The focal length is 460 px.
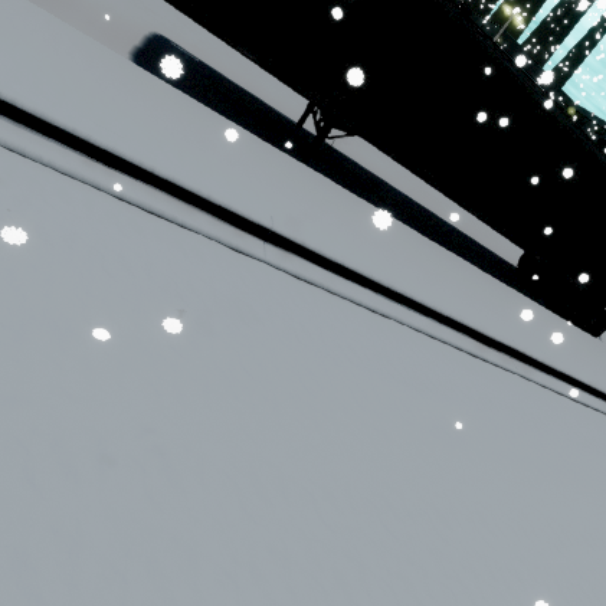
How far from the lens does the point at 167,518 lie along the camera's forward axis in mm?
2965

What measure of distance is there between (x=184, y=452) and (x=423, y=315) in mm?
4696

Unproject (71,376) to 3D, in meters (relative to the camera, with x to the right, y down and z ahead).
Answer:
(-1.52, 0.49, 3.32)

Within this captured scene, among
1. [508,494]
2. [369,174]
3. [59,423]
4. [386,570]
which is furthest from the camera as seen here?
[369,174]

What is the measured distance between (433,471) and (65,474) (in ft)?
10.9

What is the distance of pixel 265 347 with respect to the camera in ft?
15.0

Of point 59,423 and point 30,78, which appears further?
point 30,78

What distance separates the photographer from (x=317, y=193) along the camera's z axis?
769cm

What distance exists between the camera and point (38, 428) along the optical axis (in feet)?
9.73

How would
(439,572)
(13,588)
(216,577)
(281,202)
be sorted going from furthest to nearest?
(281,202) > (439,572) > (216,577) > (13,588)

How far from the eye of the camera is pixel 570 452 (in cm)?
671

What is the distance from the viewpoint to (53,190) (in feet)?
15.0

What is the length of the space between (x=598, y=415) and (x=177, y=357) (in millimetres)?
8666

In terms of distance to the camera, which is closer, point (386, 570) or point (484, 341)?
point (386, 570)

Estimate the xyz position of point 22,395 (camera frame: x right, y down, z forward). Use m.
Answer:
(-1.68, 0.56, 3.07)

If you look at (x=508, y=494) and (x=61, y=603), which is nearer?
(x=61, y=603)

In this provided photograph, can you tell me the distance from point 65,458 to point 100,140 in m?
3.41

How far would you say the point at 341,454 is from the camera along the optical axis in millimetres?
4099

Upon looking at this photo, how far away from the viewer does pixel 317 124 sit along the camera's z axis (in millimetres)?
10200

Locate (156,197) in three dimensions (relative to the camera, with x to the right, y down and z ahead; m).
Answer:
(-1.56, -1.15, 5.30)

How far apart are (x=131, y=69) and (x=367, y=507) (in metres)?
6.62

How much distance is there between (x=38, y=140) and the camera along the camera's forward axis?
192 inches

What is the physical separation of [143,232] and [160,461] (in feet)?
8.20
